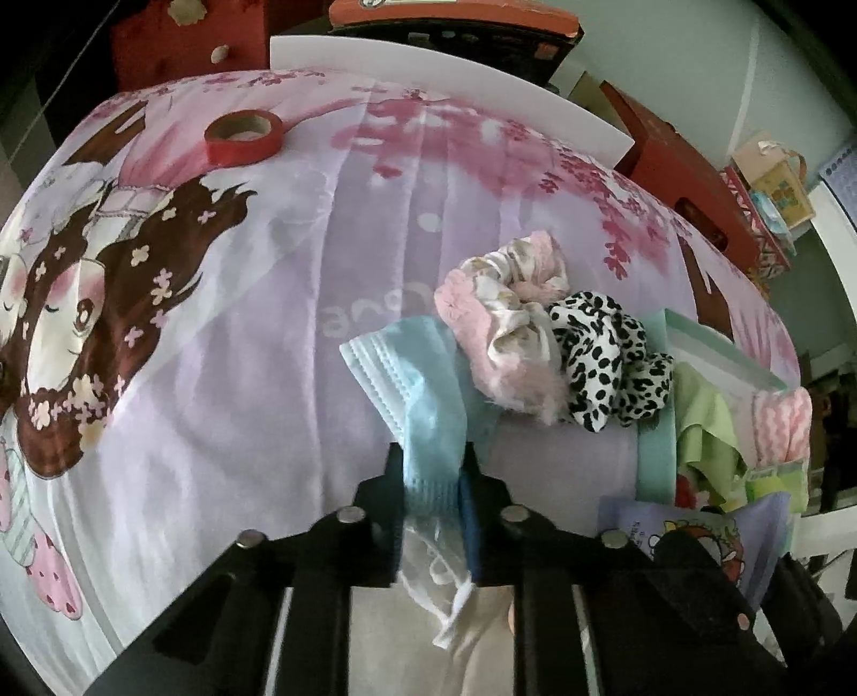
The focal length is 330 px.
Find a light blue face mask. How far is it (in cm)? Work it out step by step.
Pixel: (412, 370)
Opposite edges: (396, 322), (458, 473)
Span in the image = sqrt((458 - 396)^2 + (473 - 322)^2) = 163 px
True span: about 5.6 cm
Depth = focal length * true span / span in the image = 330 * 5.6 / 163 = 11.3 cm
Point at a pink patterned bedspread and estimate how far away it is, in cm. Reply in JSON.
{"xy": [182, 402], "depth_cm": 10.5}
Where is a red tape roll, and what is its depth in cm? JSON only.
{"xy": [260, 134], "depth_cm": 15.5}
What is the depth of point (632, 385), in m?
0.127
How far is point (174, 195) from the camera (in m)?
0.131
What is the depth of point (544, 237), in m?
0.146
